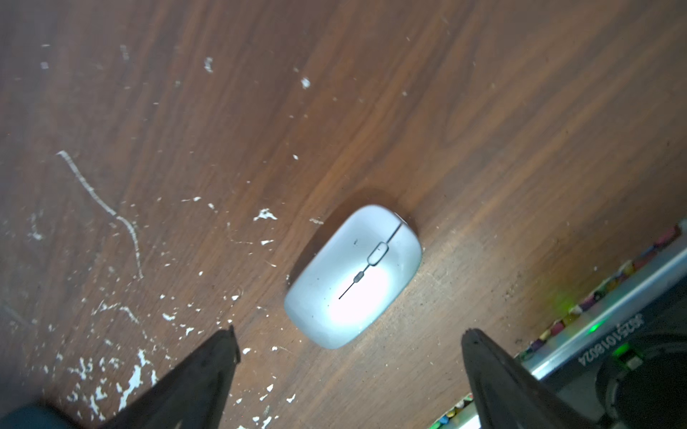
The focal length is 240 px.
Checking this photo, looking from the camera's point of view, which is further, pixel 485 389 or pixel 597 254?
pixel 597 254

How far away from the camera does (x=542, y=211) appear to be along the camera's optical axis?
0.489 feet

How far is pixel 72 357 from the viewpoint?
0.24 m

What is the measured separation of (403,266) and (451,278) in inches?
1.63

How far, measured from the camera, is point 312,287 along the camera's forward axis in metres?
0.16

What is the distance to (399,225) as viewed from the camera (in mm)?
151

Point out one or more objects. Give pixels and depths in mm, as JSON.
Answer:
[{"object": "dark motor housing", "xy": [628, 353], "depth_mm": 132}]

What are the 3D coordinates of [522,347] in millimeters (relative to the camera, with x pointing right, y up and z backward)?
(123, -89, -166)

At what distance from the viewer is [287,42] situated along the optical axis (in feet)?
0.51

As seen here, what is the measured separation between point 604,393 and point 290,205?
0.22 m

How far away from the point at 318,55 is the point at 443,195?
11.7cm

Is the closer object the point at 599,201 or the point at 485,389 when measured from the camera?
the point at 485,389

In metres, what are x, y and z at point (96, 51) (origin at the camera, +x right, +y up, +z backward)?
(-0.185, 0.110, -0.180)

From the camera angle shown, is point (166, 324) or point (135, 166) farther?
point (166, 324)

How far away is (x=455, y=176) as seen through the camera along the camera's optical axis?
15.4 cm

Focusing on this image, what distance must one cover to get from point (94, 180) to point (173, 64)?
11.7 centimetres

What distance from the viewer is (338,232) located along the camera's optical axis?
6.00 inches

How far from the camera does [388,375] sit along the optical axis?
0.19 m
